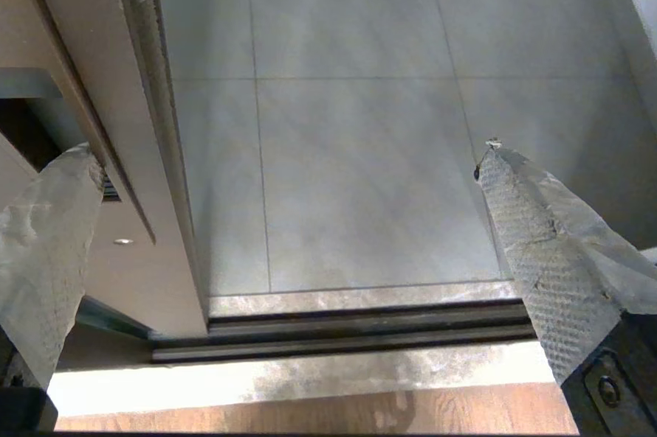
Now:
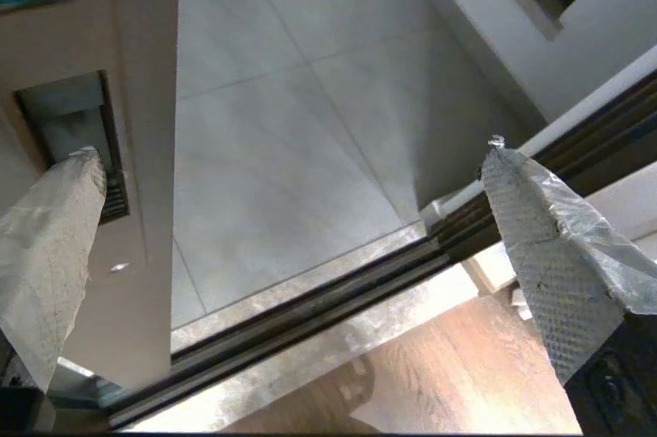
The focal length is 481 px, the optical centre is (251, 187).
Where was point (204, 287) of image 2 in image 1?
[276, 266]
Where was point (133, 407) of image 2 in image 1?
[176, 350]
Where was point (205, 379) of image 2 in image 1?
[247, 352]
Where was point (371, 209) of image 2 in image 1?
[472, 249]
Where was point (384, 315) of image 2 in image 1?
[446, 361]
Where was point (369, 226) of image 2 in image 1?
[463, 266]
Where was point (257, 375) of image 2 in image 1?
[297, 367]
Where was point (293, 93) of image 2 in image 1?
[430, 105]
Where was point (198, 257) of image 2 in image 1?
[280, 236]
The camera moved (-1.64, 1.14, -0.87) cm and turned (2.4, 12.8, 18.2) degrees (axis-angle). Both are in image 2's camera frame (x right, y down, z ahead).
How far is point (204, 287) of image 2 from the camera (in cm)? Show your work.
In image 1: (276, 266)
Lens distortion: small
With the camera's turn undone = (276, 266) rotated by (-2.4, -12.8, -18.2) degrees = (197, 292)
Disparity in x = 197 - 204 = -7 px, too small to triangulate
Depth by eye ≈ 118.0 cm
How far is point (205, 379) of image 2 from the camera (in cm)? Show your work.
In image 1: (247, 352)
Lens distortion: small
With the camera's turn undone = (247, 352) rotated by (-2.4, -12.8, -18.2) degrees = (196, 387)
Disparity in x = 196 - 205 = -9 px, too small to triangulate
Depth by eye ≈ 106.5 cm
